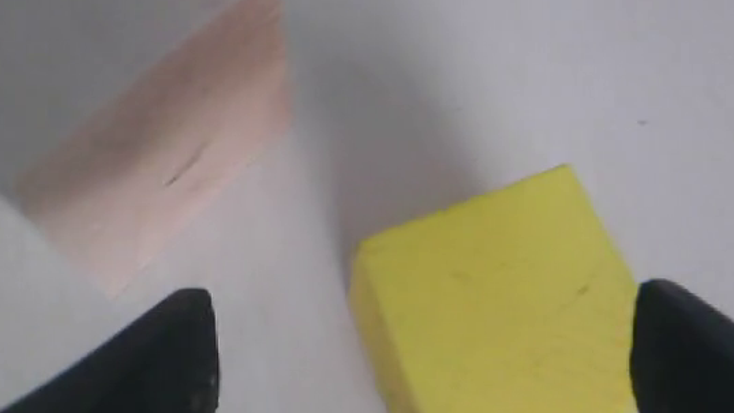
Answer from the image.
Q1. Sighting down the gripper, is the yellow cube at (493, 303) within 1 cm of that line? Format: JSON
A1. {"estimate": false}

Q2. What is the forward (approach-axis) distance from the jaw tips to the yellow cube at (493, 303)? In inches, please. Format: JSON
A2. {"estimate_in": 1.2}

